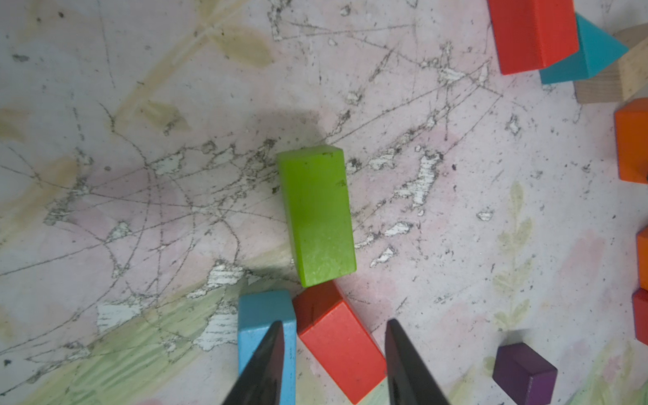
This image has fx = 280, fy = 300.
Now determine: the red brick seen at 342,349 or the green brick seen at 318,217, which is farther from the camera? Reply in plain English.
Between the red brick seen at 342,349 and the green brick seen at 318,217, the one lying at greater depth is the red brick.
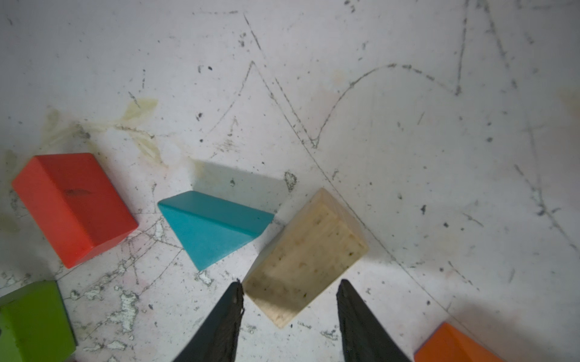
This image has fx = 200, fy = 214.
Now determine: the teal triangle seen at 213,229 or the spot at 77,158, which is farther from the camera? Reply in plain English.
Between the teal triangle seen at 213,229 and the spot at 77,158, the one lying at greater depth is the spot at 77,158.
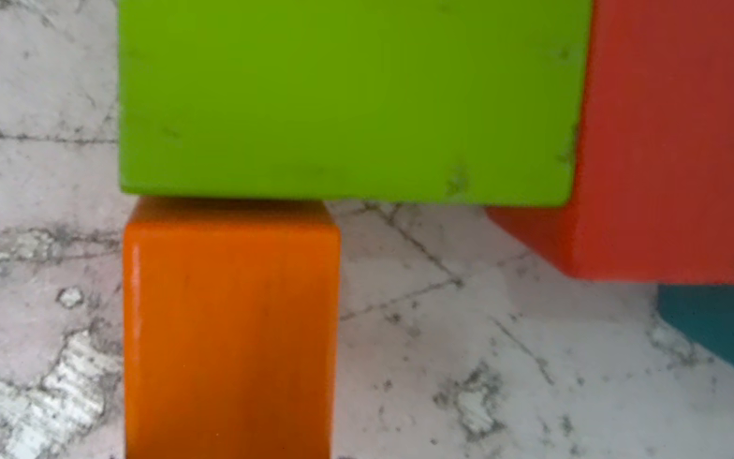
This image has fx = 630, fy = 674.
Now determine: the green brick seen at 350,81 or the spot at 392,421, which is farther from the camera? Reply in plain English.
Between the green brick seen at 350,81 and the spot at 392,421, the one lying at greater depth is the spot at 392,421.
